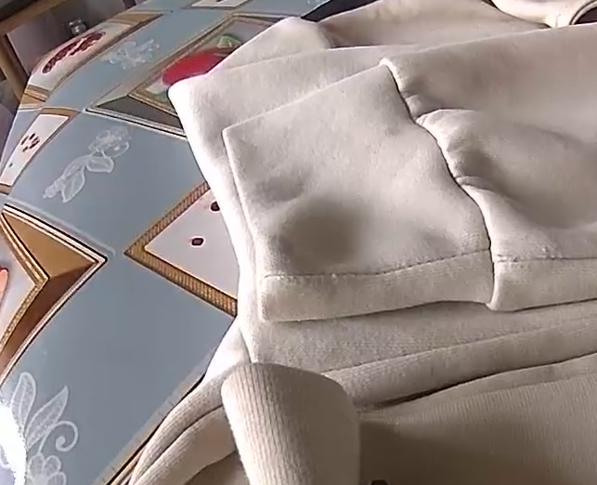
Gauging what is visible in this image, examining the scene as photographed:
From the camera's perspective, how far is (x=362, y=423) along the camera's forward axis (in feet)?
0.411

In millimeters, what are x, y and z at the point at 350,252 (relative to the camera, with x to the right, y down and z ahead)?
(14, 3, 155)

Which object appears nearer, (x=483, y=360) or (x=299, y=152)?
(x=483, y=360)

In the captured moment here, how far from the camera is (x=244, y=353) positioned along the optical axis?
14.8 cm

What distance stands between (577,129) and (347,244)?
0.331 feet

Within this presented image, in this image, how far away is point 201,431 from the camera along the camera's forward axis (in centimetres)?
13.2

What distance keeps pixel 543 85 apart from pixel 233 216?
0.134 metres

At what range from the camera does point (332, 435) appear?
0.315 feet

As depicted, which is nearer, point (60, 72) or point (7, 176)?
point (7, 176)

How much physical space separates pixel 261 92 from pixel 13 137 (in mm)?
240

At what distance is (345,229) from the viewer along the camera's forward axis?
16.4 cm

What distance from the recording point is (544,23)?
256mm

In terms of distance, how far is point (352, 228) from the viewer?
16.5cm

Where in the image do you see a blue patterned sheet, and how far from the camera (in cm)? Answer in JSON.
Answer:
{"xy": [73, 327], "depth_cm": 19.8}

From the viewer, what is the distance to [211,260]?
20.5 cm

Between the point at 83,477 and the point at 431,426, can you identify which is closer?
the point at 431,426

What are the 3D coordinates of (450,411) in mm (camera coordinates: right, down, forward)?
(35, 38, 124)

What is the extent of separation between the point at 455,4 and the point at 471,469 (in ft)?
0.833
